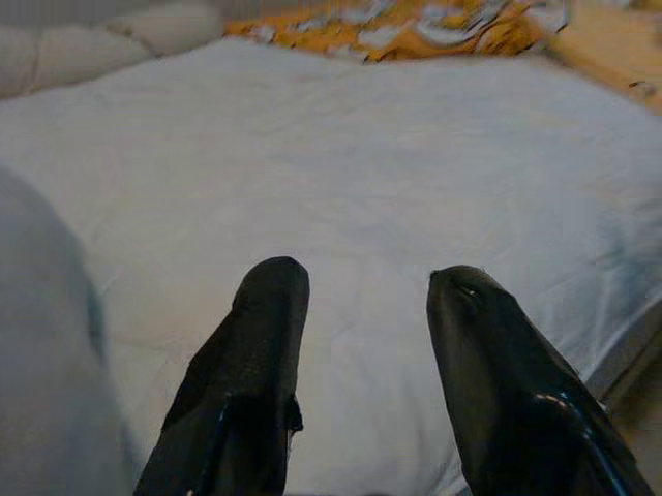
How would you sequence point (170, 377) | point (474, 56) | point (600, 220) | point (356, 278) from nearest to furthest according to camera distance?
point (170, 377) < point (356, 278) < point (600, 220) < point (474, 56)

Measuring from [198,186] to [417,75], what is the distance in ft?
1.639

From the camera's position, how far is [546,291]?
41.9 cm

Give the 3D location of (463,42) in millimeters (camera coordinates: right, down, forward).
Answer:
(260, -426, 858)

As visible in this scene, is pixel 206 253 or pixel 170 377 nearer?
pixel 170 377

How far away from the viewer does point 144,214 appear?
0.528 m

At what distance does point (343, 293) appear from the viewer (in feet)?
1.287

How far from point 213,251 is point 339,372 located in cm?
20.5

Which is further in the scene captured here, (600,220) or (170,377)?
(600,220)

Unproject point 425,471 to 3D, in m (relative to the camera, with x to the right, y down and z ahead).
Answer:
(0.067, 0.166, 0.319)

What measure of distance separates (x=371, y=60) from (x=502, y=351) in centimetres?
95.1

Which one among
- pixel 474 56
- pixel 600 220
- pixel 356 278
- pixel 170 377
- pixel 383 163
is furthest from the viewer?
pixel 474 56

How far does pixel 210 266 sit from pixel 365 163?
0.846ft

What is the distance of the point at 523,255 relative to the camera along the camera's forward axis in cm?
43.3

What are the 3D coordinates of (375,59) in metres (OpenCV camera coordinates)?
(0.086, -0.417, 0.912)

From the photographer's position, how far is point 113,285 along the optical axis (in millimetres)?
426

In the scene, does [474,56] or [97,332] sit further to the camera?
[474,56]

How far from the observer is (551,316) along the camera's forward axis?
41.3cm

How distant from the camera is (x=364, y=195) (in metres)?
0.517

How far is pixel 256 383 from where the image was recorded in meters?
0.060

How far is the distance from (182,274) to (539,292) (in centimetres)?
35.7

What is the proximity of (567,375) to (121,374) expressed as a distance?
1.163 ft

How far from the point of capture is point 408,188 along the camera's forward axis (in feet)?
1.718
